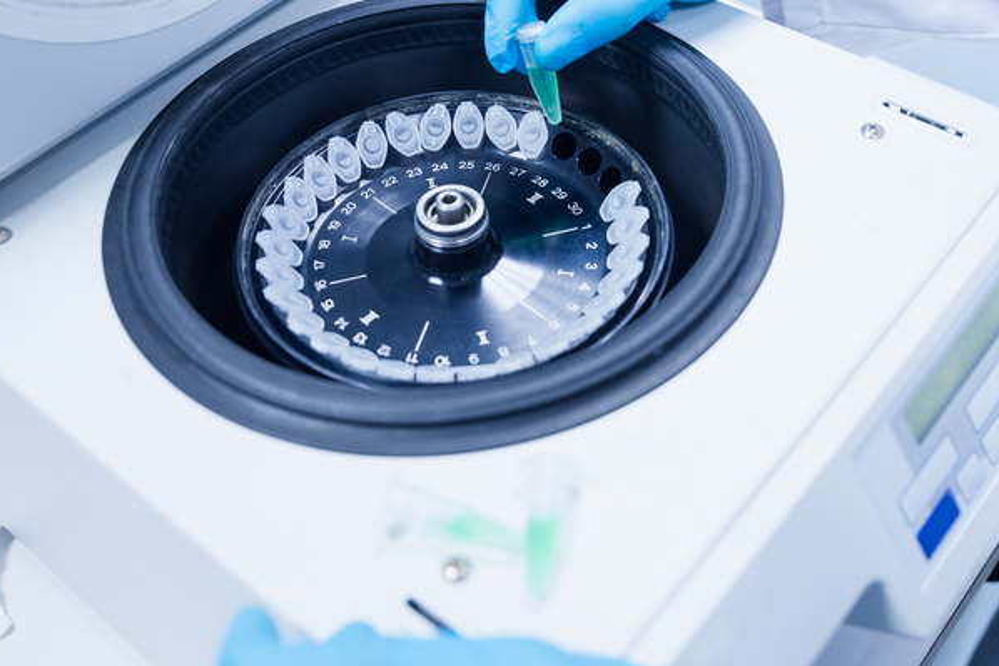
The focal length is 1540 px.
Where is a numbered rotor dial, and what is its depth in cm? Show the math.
Location: (451, 241)
Opposite edges: (238, 267), (669, 217)
Size in pixels = √((669 - 238)² + (267 - 217)²) = 434 px
Real size ≈ 18.7 cm
Distance from the camera = focal length · real size / size in pixels = 1540 · 18.7 / 434 = 66.4 cm
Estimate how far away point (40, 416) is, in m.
0.569
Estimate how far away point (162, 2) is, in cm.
65.3
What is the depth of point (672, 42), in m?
0.683
